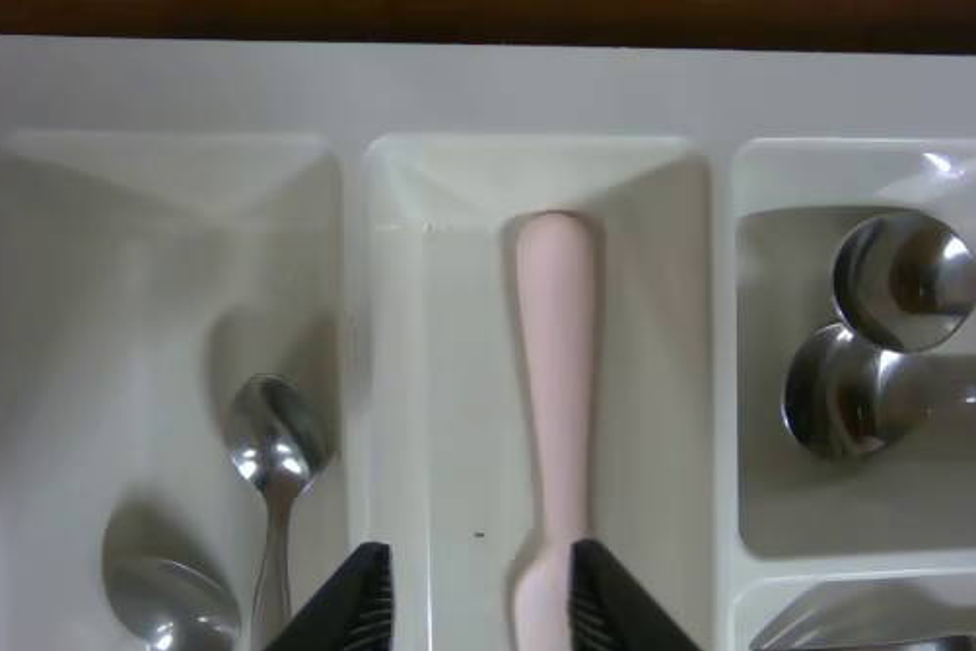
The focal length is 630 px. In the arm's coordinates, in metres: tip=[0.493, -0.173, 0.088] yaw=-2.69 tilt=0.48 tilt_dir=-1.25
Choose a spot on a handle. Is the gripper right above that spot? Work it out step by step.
Handle: at (555, 241)
Going straight down, the gripper lands at: (461, 473)
Error right in the picture: about 0.026 m
Error up in the picture: about 0.067 m
Picture right, in the arm's axes = (cos(yaw), sin(yaw)) = (cos(-2.69), sin(-2.69)) = (-0.900, -0.436)
Picture up, in the arm's axes = (-sin(yaw), cos(yaw)) = (0.436, -0.900)
Move = error right * picture right + error up * picture up = 0.026 * (-0.900, -0.436) + 0.067 * (0.436, -0.900) = (0.006, -0.072) m
Target = tip + move = (0.493, -0.173) + (0.006, -0.072) = (0.499, -0.245) m
Length of the move = sqrt(0.006^2 + (-0.072)^2) = 0.072 m
Lined up (within 0.02 m)? 0.072 >= 0.02, so no
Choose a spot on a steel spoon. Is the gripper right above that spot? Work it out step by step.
Steel spoon: at (175, 609)
Going straight down, the gripper lands at: (461, 473)
Error right in the picture: about -0.075 m
Error up in the picture: about -0.033 m
Picture right, in the arm's axes = (cos(yaw), sin(yaw)) = (cos(-2.69), sin(-2.69)) = (-0.900, -0.436)
Picture up, in the arm's axes = (-sin(yaw), cos(yaw)) = (0.436, -0.900)
Move = error right * picture right + error up * picture up = -0.075 * (-0.900, -0.436) + (-0.033) * (0.436, -0.900) = (0.053, 0.062) m
Target = tip + move = (0.493, -0.173) + (0.053, 0.062) = (0.546, -0.111) m
Length of the move = sqrt(0.053^2 + 0.062^2) = 0.082 m
Lined up (within 0.02 m)? 0.082 >= 0.02, so no
